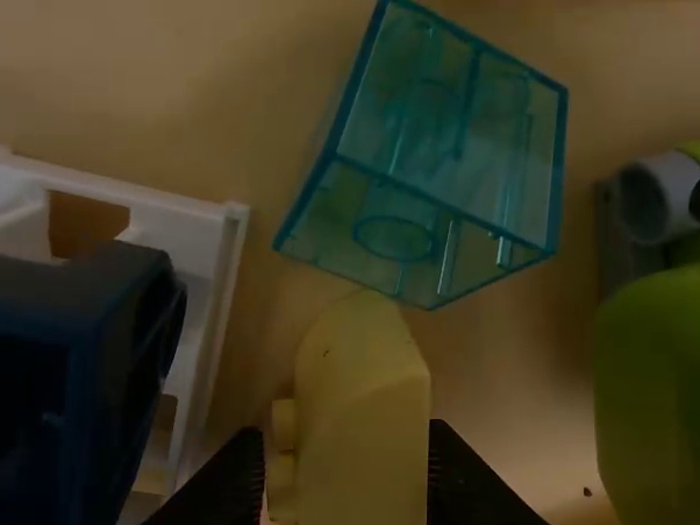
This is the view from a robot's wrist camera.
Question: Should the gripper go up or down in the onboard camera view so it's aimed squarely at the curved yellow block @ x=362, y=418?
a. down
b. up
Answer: b

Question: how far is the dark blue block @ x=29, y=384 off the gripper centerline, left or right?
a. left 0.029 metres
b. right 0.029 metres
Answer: a

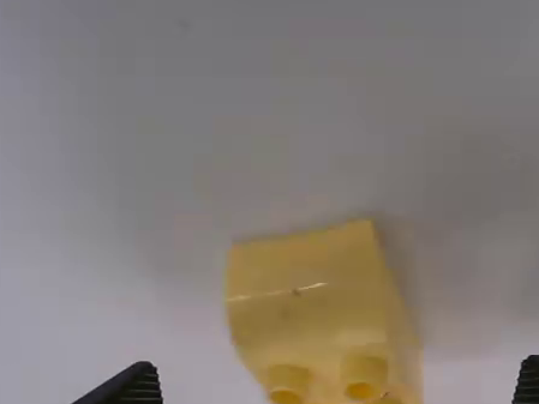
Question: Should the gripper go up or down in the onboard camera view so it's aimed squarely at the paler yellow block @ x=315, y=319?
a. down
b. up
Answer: b

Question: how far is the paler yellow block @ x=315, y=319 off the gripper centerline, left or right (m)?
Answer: left 0.005 metres

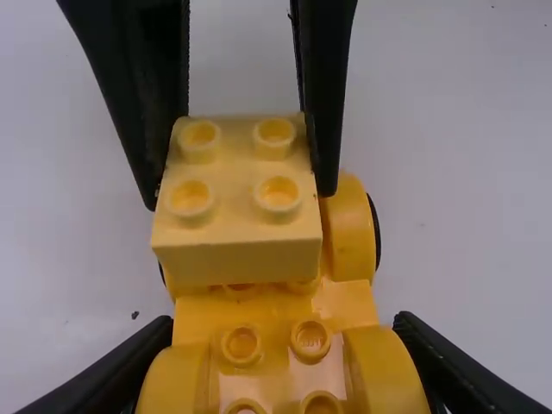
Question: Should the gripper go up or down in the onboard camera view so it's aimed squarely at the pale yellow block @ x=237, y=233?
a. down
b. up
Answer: b

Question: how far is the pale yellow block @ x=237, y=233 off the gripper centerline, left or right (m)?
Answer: left 0.009 metres

